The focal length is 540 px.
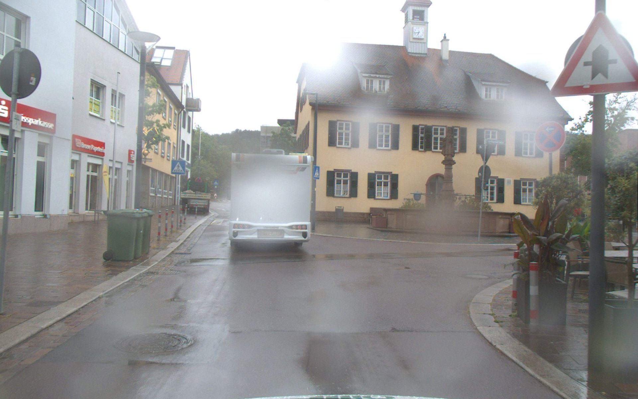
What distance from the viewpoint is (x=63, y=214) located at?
62.6 feet

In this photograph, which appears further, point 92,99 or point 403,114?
point 403,114

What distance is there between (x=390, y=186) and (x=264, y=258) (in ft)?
70.3

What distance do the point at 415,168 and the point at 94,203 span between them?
19.4m

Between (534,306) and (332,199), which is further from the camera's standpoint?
(332,199)

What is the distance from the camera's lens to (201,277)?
10001 mm

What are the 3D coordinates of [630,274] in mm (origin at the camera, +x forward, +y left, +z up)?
(6226, -3559, -860)

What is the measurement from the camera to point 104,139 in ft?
88.0

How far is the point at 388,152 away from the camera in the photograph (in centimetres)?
3482

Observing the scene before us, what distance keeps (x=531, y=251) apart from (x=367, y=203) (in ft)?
90.5

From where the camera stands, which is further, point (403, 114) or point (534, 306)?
point (403, 114)

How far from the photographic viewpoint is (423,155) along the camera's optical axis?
3509 cm

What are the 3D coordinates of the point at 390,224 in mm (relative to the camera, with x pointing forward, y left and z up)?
(26139, -3252, -1336)

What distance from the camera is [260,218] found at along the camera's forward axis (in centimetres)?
1441

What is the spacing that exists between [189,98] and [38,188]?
4349 cm

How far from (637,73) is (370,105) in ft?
98.1

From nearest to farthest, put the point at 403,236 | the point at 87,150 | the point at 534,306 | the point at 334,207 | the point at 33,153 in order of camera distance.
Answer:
the point at 534,306 < the point at 33,153 < the point at 403,236 < the point at 87,150 < the point at 334,207

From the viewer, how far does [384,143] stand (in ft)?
114

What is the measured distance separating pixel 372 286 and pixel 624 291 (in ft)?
13.3

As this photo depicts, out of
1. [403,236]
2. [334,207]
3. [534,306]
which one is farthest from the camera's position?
[334,207]

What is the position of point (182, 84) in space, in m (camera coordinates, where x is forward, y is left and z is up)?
(56.84, 15.05, 11.23)

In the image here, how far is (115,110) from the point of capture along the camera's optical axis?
28.4 m

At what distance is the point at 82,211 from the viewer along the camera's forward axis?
2489cm
